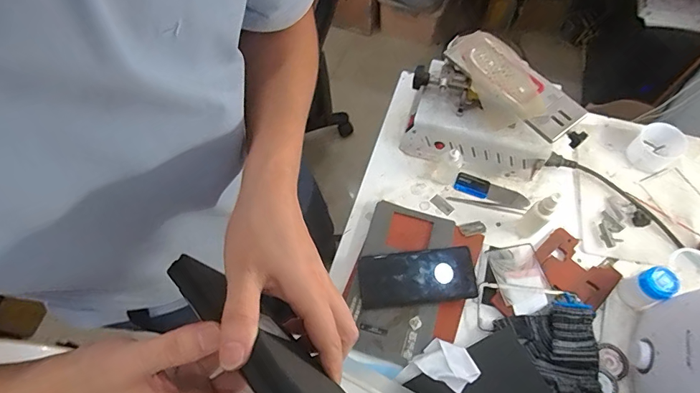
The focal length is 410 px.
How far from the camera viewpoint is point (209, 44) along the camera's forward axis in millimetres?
264

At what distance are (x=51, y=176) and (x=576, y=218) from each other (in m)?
0.663

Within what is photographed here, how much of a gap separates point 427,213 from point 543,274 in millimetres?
188

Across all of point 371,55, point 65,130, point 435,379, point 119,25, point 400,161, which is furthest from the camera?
point 371,55

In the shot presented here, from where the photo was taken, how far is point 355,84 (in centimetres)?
173.9

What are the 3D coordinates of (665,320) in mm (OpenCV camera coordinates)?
(376, 148, 484)

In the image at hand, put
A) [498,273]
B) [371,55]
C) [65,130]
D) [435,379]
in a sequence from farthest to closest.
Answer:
[371,55] > [498,273] > [435,379] > [65,130]

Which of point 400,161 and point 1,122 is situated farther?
point 400,161

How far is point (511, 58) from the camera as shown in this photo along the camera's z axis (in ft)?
1.939

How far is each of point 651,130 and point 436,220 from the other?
1.254ft

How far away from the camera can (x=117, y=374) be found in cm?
25.3

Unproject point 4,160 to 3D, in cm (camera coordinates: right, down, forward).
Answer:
(-18.7, -2.0, 22.0)

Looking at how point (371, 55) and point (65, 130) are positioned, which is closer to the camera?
point (65, 130)

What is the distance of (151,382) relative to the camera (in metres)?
0.261

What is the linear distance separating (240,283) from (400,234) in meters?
0.401

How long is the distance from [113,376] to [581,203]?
2.144 feet

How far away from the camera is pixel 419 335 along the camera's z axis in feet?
1.844

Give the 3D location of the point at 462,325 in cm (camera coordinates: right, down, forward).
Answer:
(16.0, 18.2, 57.4)

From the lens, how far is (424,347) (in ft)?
1.821

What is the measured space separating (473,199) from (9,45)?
604mm

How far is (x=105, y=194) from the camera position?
0.283 m

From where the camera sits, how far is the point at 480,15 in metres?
1.706

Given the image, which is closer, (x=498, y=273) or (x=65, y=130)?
(x=65, y=130)
